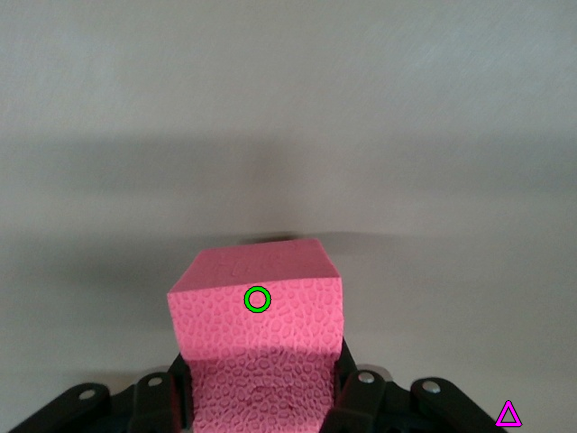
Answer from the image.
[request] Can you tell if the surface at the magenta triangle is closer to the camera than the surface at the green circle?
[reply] no
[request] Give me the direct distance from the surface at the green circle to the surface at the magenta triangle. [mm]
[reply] 223 millimetres
